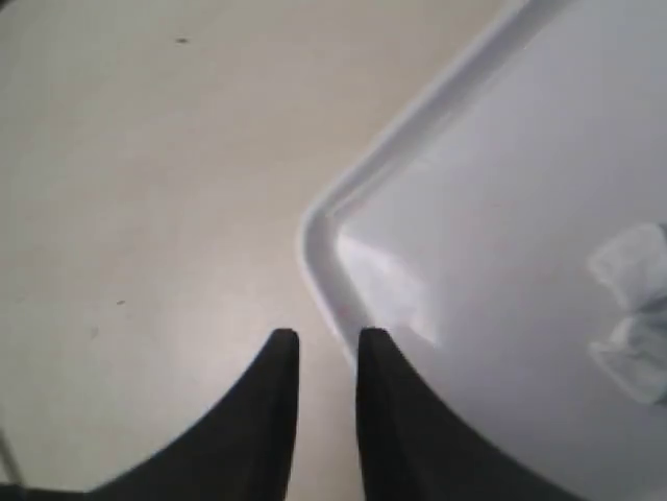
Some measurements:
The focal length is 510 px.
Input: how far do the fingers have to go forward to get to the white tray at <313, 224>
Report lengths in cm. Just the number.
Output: 16.6
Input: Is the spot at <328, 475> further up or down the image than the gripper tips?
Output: down
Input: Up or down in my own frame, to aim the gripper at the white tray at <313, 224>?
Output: down
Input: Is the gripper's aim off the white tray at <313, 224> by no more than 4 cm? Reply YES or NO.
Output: YES
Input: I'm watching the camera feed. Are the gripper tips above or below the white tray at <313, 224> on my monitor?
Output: below
